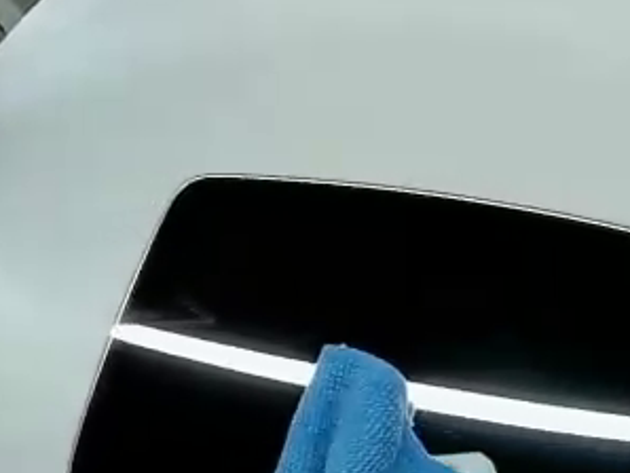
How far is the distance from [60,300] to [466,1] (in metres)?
0.307

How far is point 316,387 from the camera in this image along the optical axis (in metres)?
0.119

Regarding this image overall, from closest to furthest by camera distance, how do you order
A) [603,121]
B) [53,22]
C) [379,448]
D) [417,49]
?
[379,448]
[603,121]
[417,49]
[53,22]

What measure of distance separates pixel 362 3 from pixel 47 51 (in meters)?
0.385

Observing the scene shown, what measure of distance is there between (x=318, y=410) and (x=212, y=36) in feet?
0.939

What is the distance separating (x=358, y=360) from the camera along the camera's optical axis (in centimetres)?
12.0

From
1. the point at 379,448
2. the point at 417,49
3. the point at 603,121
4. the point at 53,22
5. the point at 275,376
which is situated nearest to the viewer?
the point at 379,448

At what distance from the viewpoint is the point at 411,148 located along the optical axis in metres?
0.195

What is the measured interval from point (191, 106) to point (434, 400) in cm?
21.8

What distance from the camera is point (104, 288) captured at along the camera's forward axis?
20.3 cm

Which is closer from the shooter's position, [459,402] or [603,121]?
[459,402]

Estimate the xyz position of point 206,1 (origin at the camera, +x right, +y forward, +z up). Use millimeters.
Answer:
(-94, 350, 214)

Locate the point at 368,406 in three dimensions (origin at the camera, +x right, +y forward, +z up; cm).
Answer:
(1.4, 10.9, -4.4)

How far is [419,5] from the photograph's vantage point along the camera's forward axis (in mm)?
264

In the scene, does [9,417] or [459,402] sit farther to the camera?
[9,417]

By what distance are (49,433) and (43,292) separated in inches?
3.26

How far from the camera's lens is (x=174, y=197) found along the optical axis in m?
0.213

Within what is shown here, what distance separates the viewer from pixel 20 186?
0.932 ft

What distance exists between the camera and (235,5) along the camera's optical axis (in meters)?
0.326

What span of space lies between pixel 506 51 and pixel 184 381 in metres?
0.233

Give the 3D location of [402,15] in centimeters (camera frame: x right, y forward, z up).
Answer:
(5.5, 26.0, 14.6)

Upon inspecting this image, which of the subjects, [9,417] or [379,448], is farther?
[9,417]

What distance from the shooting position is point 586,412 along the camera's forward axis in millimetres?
113
